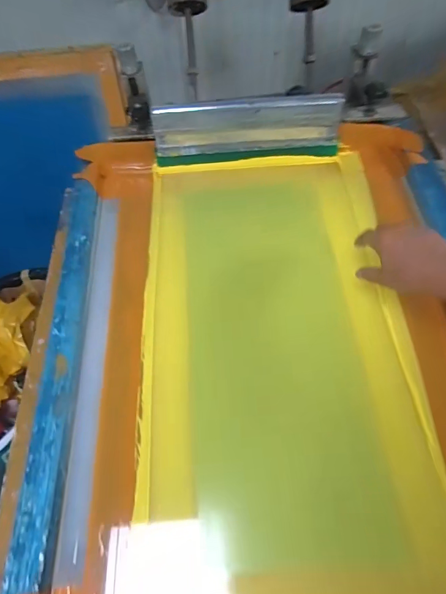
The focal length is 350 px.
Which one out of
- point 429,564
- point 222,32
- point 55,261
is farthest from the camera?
point 222,32

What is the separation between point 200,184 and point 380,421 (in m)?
0.519

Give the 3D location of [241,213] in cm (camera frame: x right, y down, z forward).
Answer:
(3.4, -15.4, 65.2)

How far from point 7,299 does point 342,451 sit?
100.3 cm

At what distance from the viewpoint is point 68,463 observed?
0.480 m

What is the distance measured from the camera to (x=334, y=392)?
50.0cm

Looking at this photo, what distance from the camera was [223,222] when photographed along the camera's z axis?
0.653 metres

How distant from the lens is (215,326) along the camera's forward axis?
573 mm

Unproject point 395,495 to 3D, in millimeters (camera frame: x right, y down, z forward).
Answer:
(212, 243, 434)

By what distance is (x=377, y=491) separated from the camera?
1.450 feet

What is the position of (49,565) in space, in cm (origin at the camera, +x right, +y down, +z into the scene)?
(-20.7, 32.1, 42.3)

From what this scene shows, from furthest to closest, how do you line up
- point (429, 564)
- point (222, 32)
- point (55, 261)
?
1. point (222, 32)
2. point (55, 261)
3. point (429, 564)

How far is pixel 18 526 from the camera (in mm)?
425

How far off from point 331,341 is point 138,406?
29.8 cm

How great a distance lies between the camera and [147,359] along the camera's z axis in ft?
1.796

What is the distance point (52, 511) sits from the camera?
0.436 metres

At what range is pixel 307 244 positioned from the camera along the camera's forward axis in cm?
57.6

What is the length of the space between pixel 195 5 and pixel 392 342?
739mm

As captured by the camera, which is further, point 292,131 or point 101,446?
point 292,131

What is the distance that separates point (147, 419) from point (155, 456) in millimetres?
51

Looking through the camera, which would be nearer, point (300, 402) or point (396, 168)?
point (300, 402)

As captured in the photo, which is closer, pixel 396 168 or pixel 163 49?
pixel 396 168

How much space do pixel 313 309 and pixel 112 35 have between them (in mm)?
961
